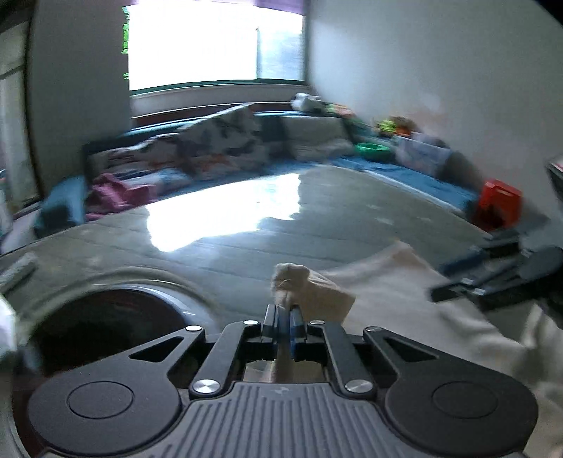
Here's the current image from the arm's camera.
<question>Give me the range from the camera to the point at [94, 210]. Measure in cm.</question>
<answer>about 103 cm</answer>
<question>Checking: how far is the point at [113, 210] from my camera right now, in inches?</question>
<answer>about 41 in</answer>
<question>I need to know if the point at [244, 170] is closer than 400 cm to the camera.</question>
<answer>yes</answer>
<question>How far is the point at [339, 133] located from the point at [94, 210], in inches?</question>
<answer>about 77 in</answer>
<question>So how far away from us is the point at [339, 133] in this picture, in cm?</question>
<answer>about 211 cm</answer>
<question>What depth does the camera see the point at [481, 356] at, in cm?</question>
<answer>about 17 cm</answer>
